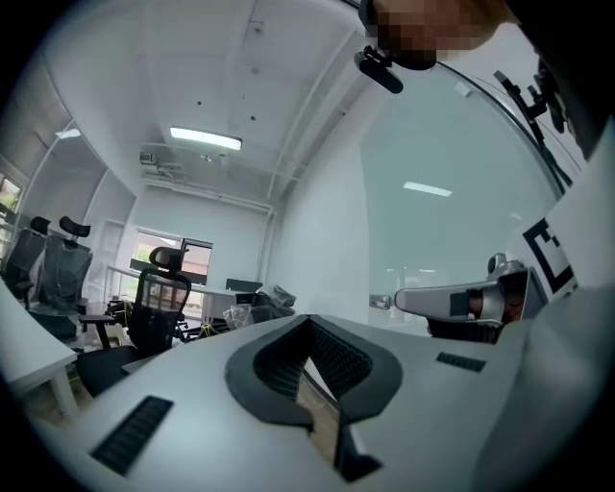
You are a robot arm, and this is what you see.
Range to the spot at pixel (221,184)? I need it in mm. Around 3406 mm.
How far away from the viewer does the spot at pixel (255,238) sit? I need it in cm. Depth: 363 cm.
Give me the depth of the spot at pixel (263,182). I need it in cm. Somewhere near 382 cm.
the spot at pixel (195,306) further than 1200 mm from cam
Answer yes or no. Yes
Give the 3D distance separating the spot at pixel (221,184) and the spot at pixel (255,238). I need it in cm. Around 176 cm.
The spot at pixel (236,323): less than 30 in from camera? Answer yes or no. No
